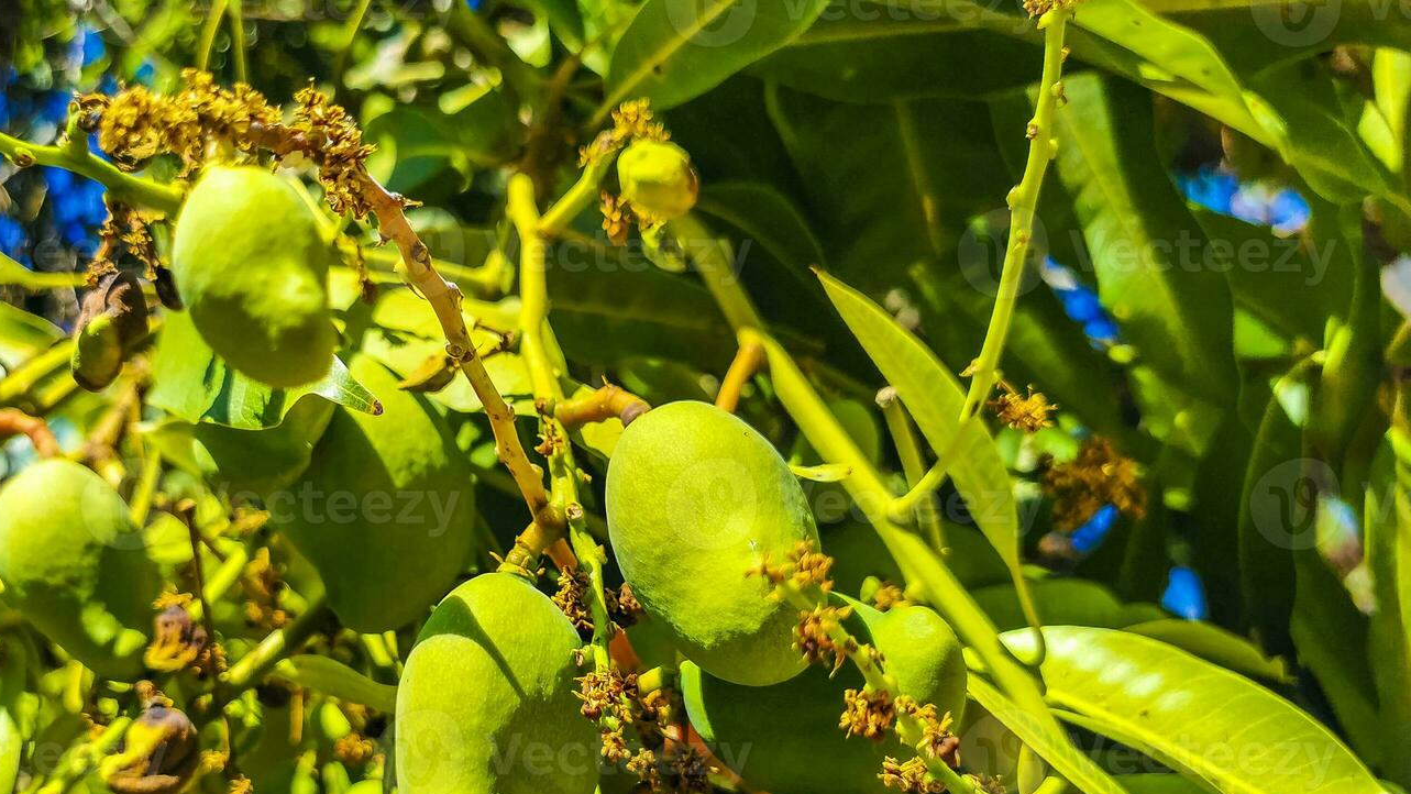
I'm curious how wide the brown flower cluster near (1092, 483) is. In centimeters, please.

3.4

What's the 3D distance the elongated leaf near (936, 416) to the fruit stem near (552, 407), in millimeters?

112

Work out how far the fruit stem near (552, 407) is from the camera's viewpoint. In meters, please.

0.573

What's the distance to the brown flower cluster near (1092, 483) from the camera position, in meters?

0.675

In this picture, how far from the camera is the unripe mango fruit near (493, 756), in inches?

20.1

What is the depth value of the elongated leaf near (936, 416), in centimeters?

58.0

